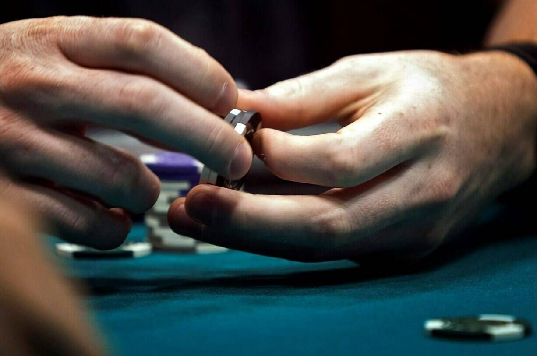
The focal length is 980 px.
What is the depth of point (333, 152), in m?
0.363
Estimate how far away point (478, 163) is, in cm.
42.3
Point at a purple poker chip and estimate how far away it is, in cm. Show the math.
Location: (172, 165)
Opposite edges: (140, 160), (201, 170)
Size in pixels = sqrt((201 - 140)^2 + (170 - 160)^2) = 62 px
True size: about 3.1 cm
Depth = focal length * true size / size in pixels = 980 * 3.1 / 62 = 49.0 cm
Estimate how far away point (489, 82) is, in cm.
45.1
